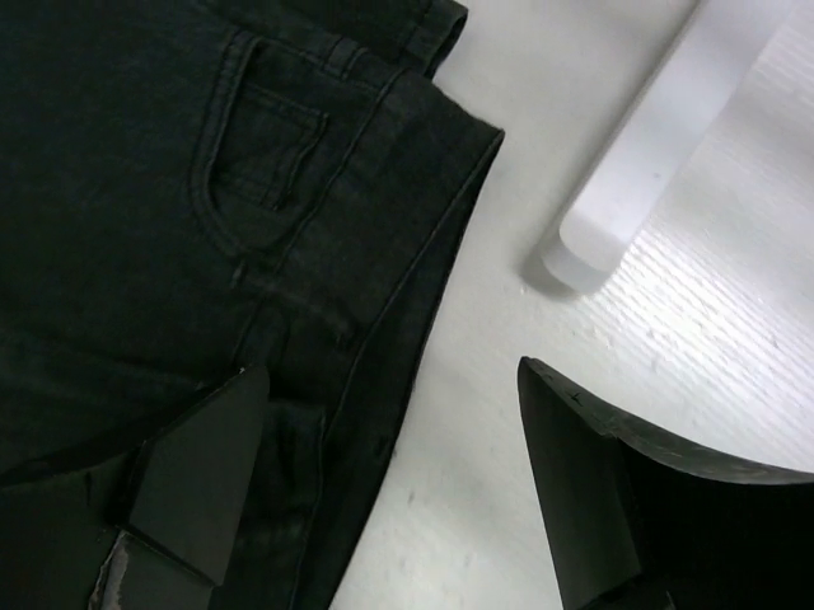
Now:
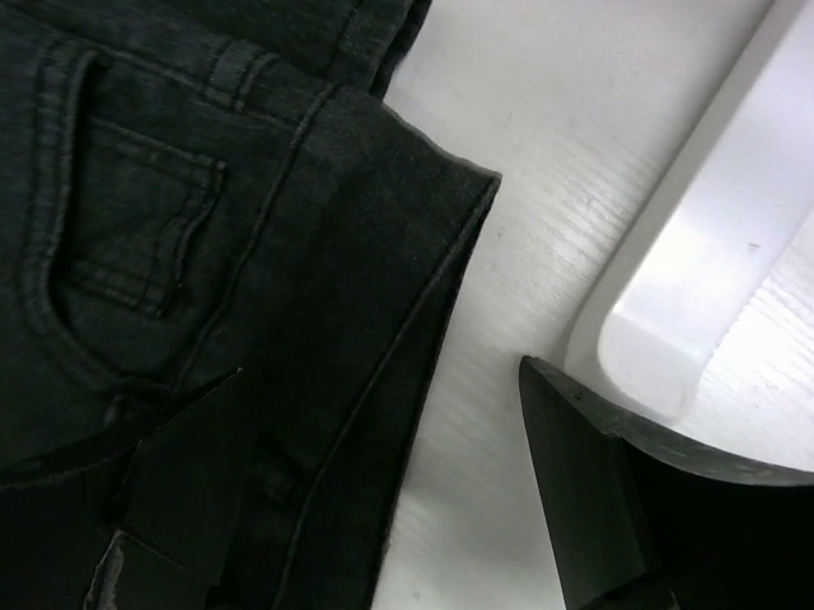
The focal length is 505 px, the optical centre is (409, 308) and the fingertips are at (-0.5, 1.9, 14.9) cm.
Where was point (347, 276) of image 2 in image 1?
[403, 190]
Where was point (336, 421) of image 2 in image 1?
[387, 291]
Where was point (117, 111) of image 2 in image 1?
[262, 77]
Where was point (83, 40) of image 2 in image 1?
[250, 32]
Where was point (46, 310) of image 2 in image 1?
[206, 198]
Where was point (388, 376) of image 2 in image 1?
[424, 263]
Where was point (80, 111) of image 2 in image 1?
[244, 74]
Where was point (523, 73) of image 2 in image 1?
[521, 72]
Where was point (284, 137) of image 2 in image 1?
[372, 96]
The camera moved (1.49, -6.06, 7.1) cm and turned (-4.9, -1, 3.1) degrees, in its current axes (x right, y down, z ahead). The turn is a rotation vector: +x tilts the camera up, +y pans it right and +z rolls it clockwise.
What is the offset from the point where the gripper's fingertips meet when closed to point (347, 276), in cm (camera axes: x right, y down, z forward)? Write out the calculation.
Match in image 1: (403, 190)
Lens distortion: small
Without the rotation = (403, 190) rotated by (4.9, 1, -3.1) degrees = (404, 144)
Shift in y = 144 - 276 = -132 px
Pixels from centre = 144 - 308 = -164 px
Depth = (focal length × move down - pixels from centre × move ahead) / shift = (505 × (-6.06) - (-164) × 7.1) / (-132) = (-3060.3 - (-1164.4)) / (-132) = -1895.9 / (-132) = 14.4 cm
Right of the camera = (x - centre x) × depth / focal length = (347 - 409) × 14.4 / 505 = -1.8 cm
Down from the camera = (y - centre y) × depth / focal length = (276 - 308) × 14.4 / 505 = -0.9 cm
Offset = (right, down, depth) - fingertips = (-1.8, -0.9, 14.4) - (-0.5, 1.9, 14.9) = (-1.3, -2.8, -0.5) cm
Between the fingers? no
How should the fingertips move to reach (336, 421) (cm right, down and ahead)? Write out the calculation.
Match in image 1: (387, 291)
Lens distortion: small
Without the rotation = (387, 291) rotated by (4.9, 1, -3.1) degrees = (394, 249)
Shift in y = 249 - 421 = -172 px
Pixels from centre = 249 - 308 = -59 px
Depth = (focal length × move down - pixels from centre × move ahead) / shift = (505 × (-6.06) - (-59) × 7.1) / (-172) = (-3060.3 - (-418.9)) / (-172) = -2641.4 / (-172) = 15.4 cm
Right of the camera = (x - centre x) × depth / focal length = (336 - 409) × 15.4 / 505 = -2.2 cm
Down from the camera = (y - centre y) × depth / focal length = (421 - 308) × 15.4 / 505 = 3.4 cm
Offset = (right, down, depth) - fingertips = (-2.2, 3.4, 15.4) - (-0.5, 1.9, 14.9) = (-1.7, 1.5, 0.5) cm
Between the fingers? maybe
